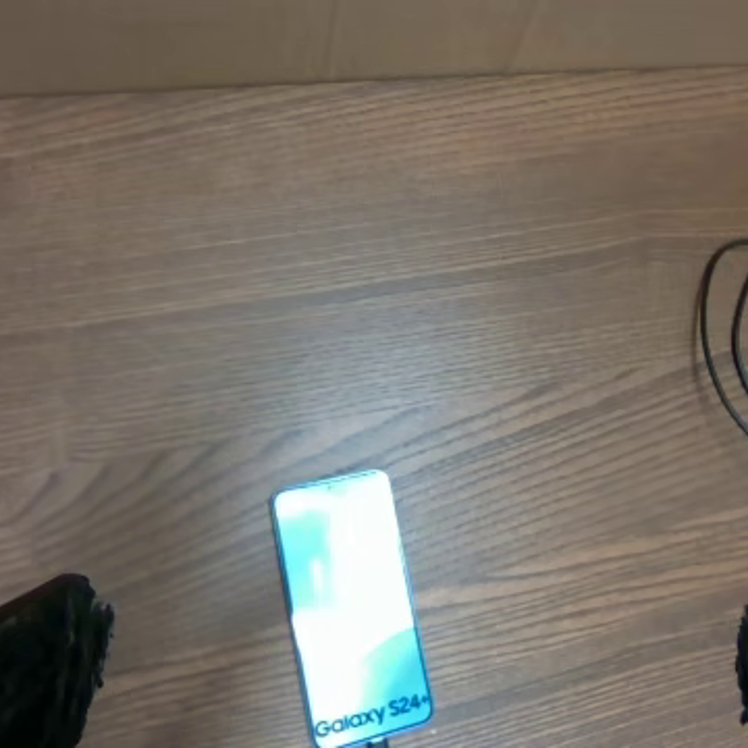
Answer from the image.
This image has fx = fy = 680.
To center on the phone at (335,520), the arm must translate left.
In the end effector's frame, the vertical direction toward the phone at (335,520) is down.
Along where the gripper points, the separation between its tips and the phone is 27.5 cm.
